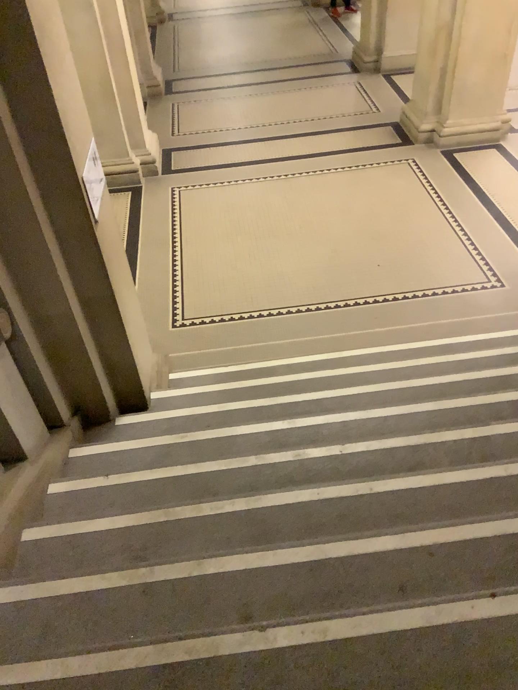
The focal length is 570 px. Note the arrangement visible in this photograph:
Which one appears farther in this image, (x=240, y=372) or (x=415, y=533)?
(x=240, y=372)

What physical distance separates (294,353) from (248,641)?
8.90 feet

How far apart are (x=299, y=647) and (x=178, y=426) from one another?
170 centimetres

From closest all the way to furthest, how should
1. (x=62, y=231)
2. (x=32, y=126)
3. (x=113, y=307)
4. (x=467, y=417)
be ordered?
1. (x=32, y=126)
2. (x=62, y=231)
3. (x=467, y=417)
4. (x=113, y=307)

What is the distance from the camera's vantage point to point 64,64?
7.48 feet

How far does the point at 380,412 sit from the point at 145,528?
1410mm

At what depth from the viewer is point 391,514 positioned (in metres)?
2.14

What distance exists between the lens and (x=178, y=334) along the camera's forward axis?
4520 millimetres

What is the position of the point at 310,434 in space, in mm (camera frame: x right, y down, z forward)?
(263, 483, 2854)

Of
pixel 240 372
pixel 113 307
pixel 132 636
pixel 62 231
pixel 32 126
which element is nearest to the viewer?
pixel 132 636

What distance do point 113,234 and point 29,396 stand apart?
93 centimetres

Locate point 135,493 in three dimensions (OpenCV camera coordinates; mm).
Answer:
(-526, 666, 2438)

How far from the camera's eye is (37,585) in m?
1.88

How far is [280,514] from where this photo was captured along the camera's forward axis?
7.27ft

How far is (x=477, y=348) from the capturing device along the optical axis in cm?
381

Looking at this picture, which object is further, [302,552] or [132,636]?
[302,552]

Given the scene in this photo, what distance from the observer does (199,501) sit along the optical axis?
2.34 meters

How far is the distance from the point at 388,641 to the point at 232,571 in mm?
551

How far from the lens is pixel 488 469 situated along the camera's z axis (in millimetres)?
2322

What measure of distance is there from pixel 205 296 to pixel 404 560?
328 centimetres

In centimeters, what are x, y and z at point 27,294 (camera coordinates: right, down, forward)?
(-105, -20, 259)

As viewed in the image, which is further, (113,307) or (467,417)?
(113,307)

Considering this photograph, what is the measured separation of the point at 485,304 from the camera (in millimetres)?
4457
